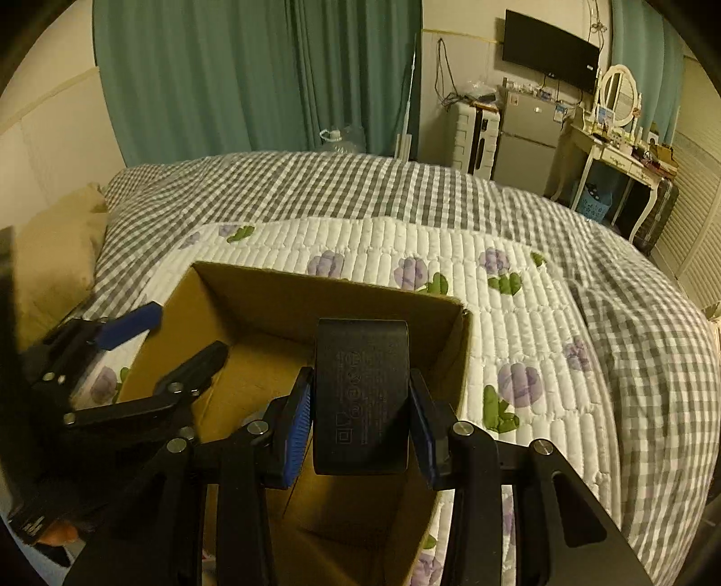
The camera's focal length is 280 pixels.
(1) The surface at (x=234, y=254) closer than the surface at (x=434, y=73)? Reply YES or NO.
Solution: YES
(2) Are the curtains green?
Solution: Yes, the curtains are a bluish green.
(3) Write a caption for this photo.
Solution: Black grippers work over an open container on a bed in a furnished room.
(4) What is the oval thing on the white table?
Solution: It is a mirror in a white frame.
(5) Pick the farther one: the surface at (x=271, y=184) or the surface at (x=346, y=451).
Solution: The surface at (x=271, y=184).
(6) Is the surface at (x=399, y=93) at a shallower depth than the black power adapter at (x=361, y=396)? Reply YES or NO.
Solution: NO
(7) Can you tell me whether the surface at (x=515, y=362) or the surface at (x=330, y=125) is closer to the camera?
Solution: Going with the surface at (x=515, y=362).
